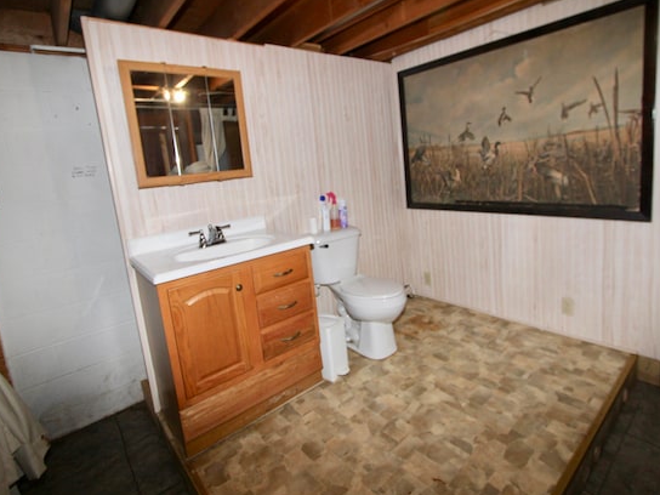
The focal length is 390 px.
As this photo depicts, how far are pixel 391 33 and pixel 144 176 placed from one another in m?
1.93

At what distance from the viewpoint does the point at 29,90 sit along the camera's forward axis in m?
1.87

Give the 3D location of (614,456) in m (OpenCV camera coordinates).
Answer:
(1.22, 0.89, 1.65)

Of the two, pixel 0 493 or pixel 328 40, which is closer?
pixel 0 493

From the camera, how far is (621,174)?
204 centimetres

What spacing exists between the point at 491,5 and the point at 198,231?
206cm

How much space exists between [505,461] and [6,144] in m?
2.62

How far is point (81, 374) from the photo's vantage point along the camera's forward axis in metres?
2.13

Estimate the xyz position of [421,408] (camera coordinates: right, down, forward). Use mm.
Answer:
(456, 799, 1922)

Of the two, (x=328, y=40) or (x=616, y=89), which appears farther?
(x=328, y=40)

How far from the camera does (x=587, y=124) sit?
83.1 inches

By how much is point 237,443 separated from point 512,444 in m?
1.23

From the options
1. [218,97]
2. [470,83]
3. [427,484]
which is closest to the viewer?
[427,484]

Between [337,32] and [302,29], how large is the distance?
374 mm

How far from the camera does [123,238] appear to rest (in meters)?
1.96

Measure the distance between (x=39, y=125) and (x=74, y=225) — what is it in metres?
0.50

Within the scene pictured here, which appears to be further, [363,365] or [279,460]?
[363,365]

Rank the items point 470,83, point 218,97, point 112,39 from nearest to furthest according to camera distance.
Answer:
point 112,39 < point 218,97 < point 470,83

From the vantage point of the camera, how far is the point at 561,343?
7.84 feet

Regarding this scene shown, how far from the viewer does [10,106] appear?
6.02ft

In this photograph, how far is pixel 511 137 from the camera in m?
2.46

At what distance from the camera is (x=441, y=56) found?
272 cm

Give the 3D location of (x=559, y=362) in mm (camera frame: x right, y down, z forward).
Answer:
(1316, 656, 2203)
